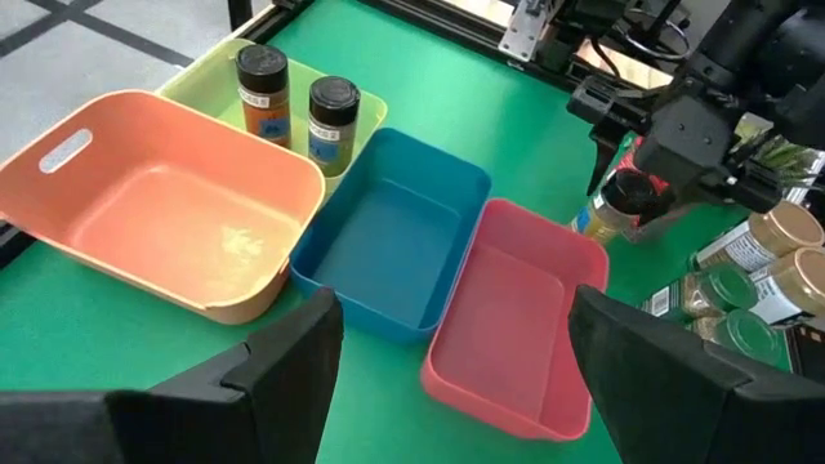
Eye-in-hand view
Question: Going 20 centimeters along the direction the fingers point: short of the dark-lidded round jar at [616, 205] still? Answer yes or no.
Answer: Yes

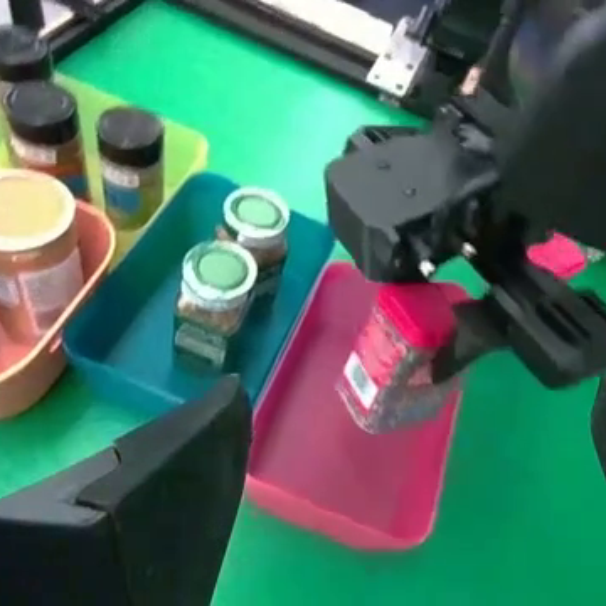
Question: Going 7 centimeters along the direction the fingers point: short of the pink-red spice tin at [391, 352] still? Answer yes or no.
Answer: Yes

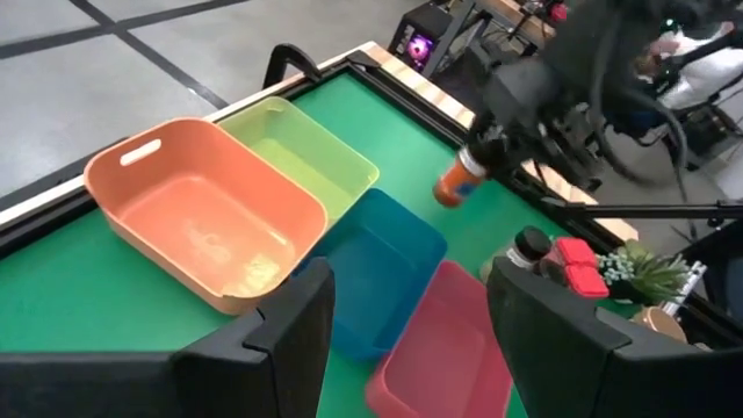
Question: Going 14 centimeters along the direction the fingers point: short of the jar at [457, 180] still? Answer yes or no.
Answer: Yes

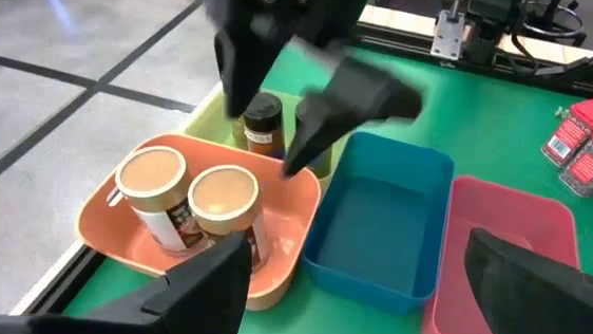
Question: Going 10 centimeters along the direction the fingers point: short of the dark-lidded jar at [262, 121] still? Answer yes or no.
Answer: Yes

